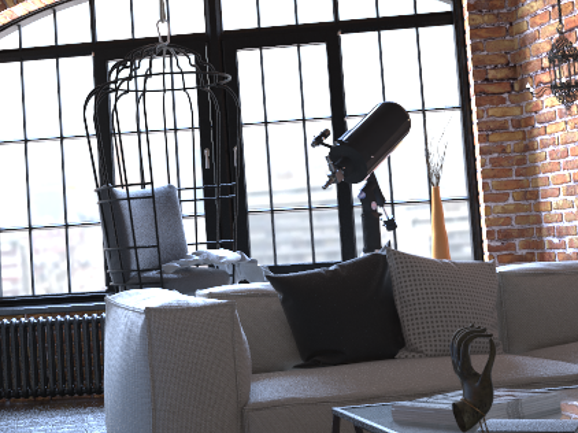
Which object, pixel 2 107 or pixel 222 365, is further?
pixel 2 107

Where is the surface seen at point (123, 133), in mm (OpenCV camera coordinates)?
(-977, -489, 7128)

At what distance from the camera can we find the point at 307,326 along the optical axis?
13.2 ft

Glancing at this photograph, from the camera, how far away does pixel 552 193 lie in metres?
6.44

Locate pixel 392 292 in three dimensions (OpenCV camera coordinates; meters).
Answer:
(0.34, 0.25, 4.13)

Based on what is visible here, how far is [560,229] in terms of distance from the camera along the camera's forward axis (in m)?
6.39

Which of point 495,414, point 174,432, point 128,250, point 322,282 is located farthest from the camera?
point 128,250

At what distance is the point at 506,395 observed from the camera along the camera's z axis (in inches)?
107

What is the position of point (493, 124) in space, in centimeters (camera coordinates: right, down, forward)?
(112, -51, 674)

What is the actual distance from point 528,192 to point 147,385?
379 centimetres

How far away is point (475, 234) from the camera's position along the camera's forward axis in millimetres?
6944

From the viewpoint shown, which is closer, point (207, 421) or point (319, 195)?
point (207, 421)

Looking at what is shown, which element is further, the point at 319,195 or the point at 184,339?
the point at 319,195

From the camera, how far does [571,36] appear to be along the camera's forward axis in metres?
6.11

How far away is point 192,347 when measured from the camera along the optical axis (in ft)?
11.0

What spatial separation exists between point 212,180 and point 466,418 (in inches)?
194

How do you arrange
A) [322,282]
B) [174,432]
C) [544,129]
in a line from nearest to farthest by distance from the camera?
[174,432] < [322,282] < [544,129]

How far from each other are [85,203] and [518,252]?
3855 centimetres

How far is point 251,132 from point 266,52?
301 centimetres

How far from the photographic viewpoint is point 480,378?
2.22 m

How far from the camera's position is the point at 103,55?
23.4ft

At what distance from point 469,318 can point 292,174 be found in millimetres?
40719

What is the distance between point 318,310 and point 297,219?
1604 inches
